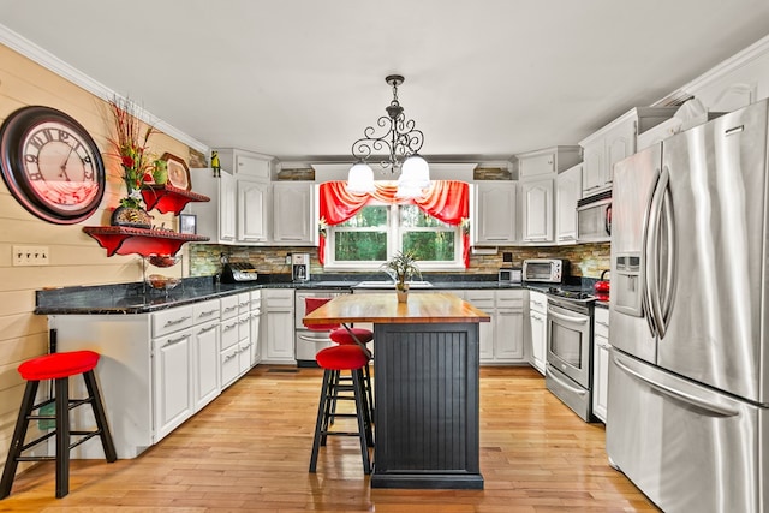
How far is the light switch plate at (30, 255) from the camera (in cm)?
231.9
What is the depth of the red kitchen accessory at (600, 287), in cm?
303.3
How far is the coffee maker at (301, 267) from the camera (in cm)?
481.6
